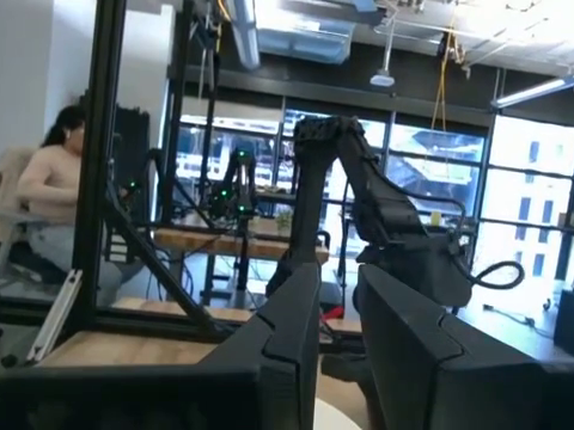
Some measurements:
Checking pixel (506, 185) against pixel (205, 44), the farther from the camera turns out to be pixel (506, 185).
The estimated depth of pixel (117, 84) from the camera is 0.7 meters.
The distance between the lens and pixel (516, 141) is 4.5 meters.
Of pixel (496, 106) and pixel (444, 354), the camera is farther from pixel (496, 106).
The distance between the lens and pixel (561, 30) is 3.4 meters.
